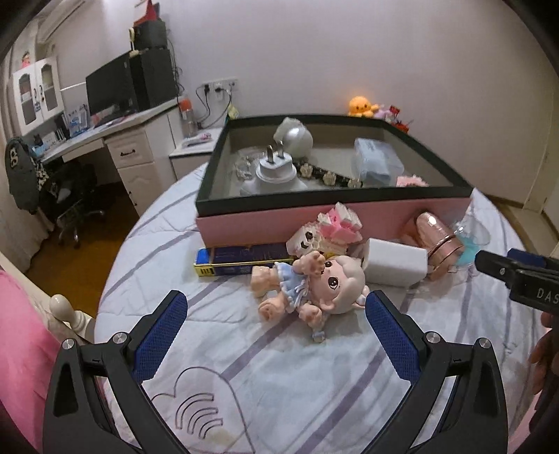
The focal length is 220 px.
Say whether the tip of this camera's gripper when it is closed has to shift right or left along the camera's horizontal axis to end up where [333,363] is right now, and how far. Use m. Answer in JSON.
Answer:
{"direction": "right", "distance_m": 0.037}

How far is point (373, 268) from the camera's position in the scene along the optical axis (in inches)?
5.35

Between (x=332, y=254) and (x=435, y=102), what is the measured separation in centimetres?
166.5

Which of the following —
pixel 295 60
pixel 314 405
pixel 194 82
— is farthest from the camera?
pixel 194 82

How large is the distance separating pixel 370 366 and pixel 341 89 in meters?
1.427

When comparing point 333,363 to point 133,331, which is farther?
point 333,363

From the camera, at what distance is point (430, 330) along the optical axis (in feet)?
0.387

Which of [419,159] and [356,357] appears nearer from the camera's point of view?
[356,357]

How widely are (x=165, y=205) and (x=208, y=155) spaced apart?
0.951m

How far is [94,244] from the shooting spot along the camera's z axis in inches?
46.55

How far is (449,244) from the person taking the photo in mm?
134

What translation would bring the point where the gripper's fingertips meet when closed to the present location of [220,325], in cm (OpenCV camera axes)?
(-3.7, 3.1, 0.4)

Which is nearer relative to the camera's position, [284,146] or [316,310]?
[316,310]

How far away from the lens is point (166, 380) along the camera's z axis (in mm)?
101

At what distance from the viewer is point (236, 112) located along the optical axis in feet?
3.860

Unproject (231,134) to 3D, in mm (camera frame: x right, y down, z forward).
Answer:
(-71, -154, 322)

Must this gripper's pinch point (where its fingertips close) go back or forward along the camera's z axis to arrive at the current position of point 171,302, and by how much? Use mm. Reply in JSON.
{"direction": "back", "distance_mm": 42}

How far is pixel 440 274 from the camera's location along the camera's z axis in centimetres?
14.9

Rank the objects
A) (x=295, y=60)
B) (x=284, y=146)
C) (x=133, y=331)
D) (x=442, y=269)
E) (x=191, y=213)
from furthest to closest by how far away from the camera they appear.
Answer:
1. (x=295, y=60)
2. (x=284, y=146)
3. (x=191, y=213)
4. (x=442, y=269)
5. (x=133, y=331)

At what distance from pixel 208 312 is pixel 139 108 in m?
1.293

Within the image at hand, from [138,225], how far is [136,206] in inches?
47.25

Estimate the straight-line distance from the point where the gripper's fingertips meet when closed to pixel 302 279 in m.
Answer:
0.018

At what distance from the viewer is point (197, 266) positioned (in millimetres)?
161

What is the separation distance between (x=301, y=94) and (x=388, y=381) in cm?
141.7

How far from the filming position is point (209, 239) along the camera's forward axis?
6.66 inches

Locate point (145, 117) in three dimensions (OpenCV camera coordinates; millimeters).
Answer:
(-635, -551, 810)

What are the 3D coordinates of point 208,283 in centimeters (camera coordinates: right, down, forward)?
(-5.2, 4.2, 16.1)
